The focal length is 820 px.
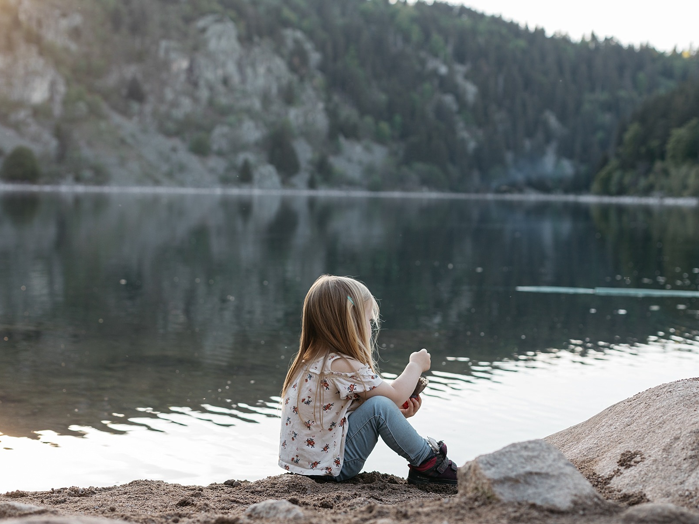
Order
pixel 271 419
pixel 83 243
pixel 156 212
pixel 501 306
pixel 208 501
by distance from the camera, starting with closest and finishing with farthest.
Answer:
pixel 208 501 < pixel 271 419 < pixel 501 306 < pixel 83 243 < pixel 156 212

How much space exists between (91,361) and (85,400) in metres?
2.13

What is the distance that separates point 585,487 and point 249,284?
684 inches

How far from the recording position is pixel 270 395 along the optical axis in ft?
33.3

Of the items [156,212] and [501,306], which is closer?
[501,306]

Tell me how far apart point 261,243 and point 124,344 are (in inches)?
845

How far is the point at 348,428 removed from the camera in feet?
18.6

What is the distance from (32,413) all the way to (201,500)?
4.31 m

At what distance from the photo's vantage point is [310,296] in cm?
558

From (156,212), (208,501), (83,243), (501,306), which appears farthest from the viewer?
(156,212)

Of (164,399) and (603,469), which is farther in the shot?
(164,399)

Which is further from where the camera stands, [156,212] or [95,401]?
[156,212]

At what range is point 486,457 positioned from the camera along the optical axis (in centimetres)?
445

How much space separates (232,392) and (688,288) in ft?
53.0

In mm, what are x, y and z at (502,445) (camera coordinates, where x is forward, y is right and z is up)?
(8402, 1573, -1883)

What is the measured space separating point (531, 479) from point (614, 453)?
5.12ft

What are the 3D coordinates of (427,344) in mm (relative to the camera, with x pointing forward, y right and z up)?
(13875, 1317, -1400)

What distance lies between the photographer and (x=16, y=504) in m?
4.67

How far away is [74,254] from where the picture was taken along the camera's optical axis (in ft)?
88.1

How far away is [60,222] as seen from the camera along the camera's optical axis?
43.0m

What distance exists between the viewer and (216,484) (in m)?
6.18

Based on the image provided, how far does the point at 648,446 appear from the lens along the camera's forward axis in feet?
17.6

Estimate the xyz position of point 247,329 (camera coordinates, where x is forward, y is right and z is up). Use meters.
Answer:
(14.71, -1.84, -1.23)
